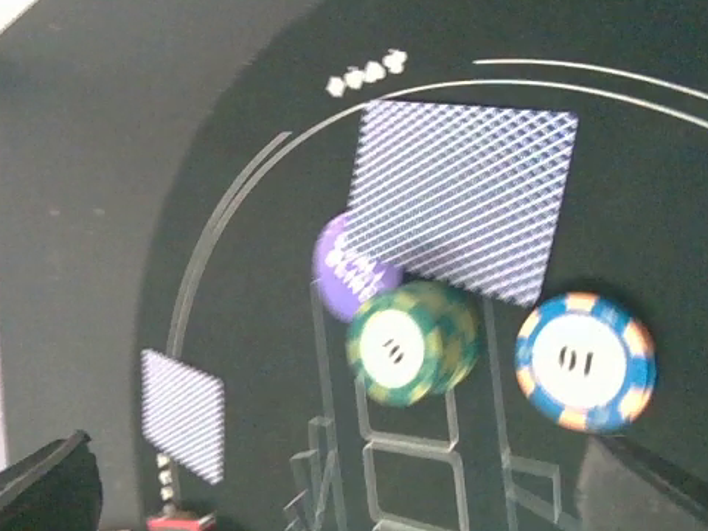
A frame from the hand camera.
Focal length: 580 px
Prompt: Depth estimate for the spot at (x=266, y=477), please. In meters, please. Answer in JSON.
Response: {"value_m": 0.297}

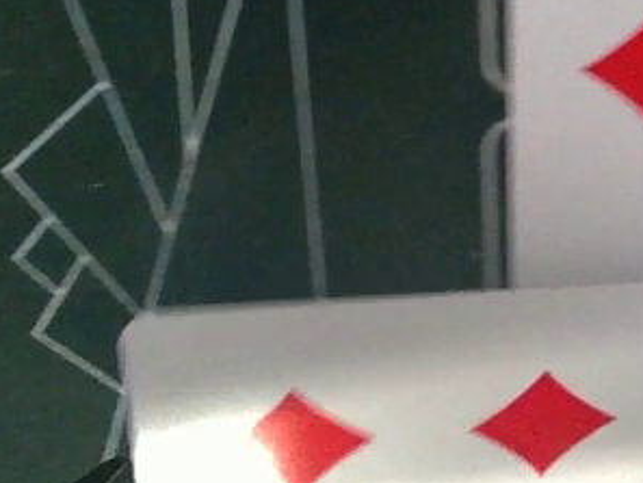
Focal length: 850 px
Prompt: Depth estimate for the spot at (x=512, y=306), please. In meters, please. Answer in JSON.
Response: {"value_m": 0.089}

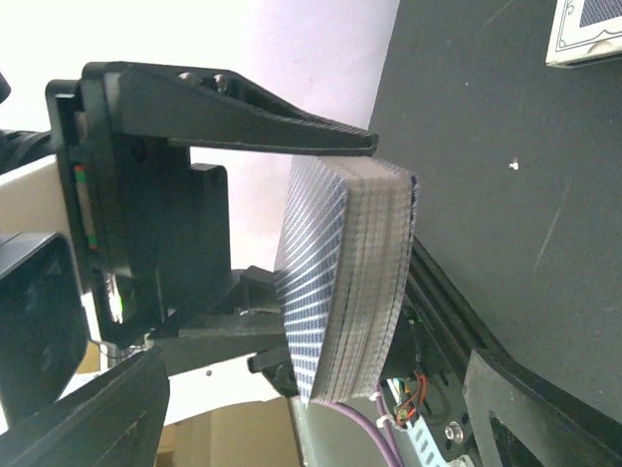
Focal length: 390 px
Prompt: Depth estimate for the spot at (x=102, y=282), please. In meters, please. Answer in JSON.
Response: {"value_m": 0.143}

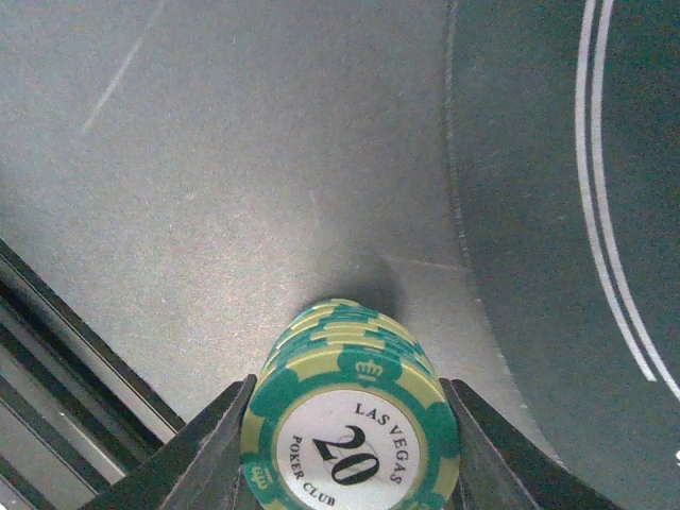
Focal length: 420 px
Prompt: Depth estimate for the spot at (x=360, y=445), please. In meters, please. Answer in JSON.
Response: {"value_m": 0.071}

